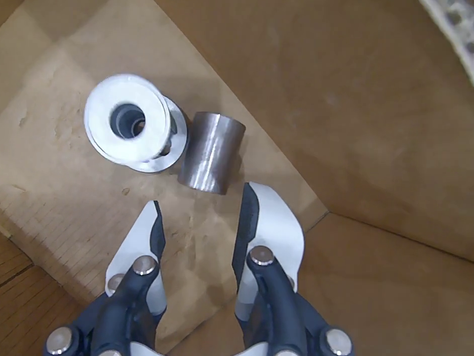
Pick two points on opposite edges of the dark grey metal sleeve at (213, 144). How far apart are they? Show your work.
Actual size: about 5.2 cm
Endpoints: (201, 191), (221, 114)
Size in pixels = sqrt((221 - 201)^2 + (191 - 114)^2) = 80 px
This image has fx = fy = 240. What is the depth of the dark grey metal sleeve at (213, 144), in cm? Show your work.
Distance = focal length * actual size / size in pixels = 240 * 5.2 / 80 = 15.6 cm
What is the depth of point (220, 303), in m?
0.216
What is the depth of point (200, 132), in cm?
16.3
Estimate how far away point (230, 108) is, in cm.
19.5
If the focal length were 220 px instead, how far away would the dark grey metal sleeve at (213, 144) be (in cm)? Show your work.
Distance = focal length * actual size / size in pixels = 220 * 5.2 / 80 = 14.3 cm
